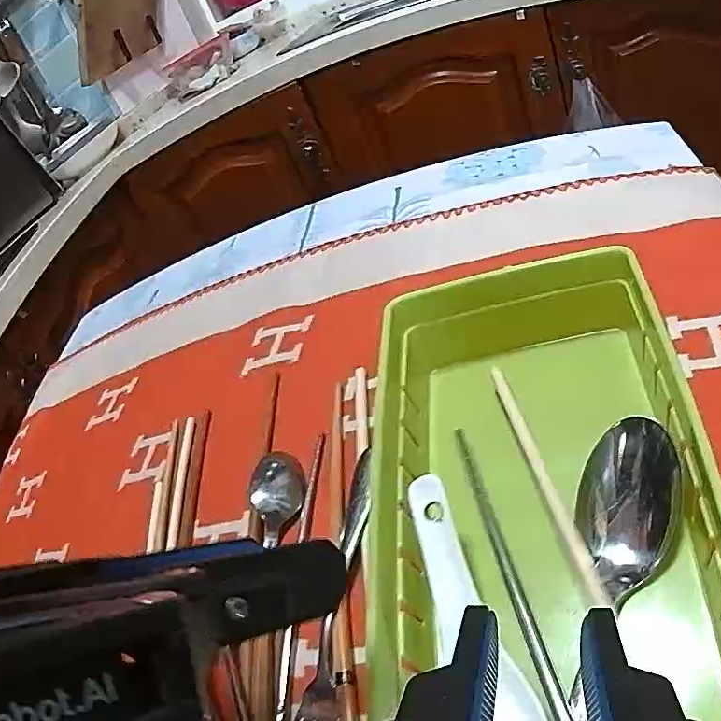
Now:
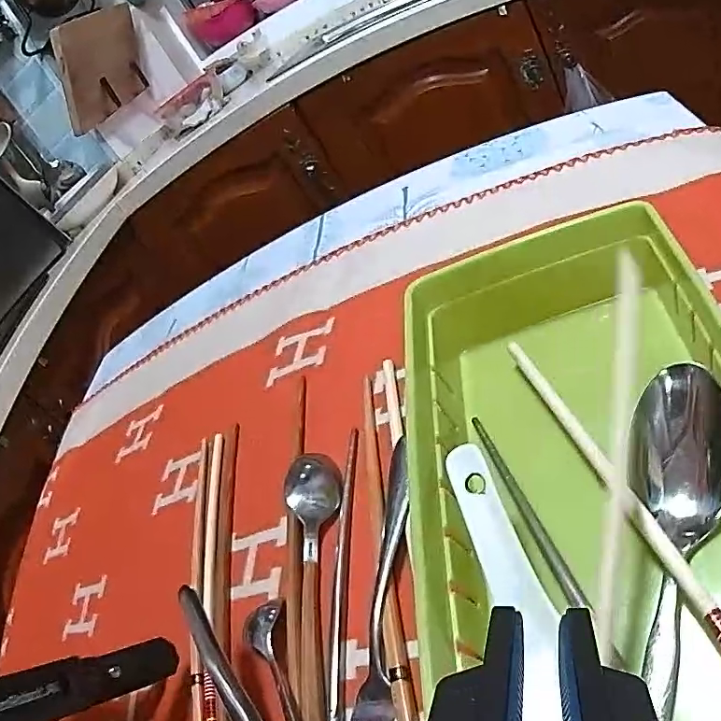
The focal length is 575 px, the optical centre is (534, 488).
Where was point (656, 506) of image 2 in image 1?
[597, 552]
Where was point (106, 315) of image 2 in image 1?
[89, 272]
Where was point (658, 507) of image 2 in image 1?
[599, 553]
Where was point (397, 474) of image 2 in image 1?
[359, 486]
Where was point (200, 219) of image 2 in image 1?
[193, 186]
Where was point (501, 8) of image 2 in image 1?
[520, 13]
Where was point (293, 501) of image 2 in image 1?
[257, 498]
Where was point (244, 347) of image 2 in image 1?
[222, 332]
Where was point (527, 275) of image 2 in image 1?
[504, 305]
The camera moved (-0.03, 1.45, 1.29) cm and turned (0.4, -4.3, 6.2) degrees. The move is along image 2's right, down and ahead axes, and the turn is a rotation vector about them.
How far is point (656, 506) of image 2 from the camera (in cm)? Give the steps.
Match in image 1: (597, 552)
Lens distortion: small
Corrected for the turn = (597, 552) rotated by (-0.4, 4.3, -6.2) degrees = (648, 547)
Parallax in y = 547 - 506 = 41 px
Pixels from centre = 547 - 488 = 59 px
Depth = (focal length × move down - pixels from centre × move ahead) / parallax = (575 × 1.45 - 59 × 1.29) / 41 = (833.75 - 76.11) / 41 = 757.64 / 41 = 18.5 cm
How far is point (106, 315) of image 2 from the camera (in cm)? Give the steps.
Match in image 1: (89, 272)
Lens distortion: too large to triangulate
Estimated depth ≈ 65.7 cm
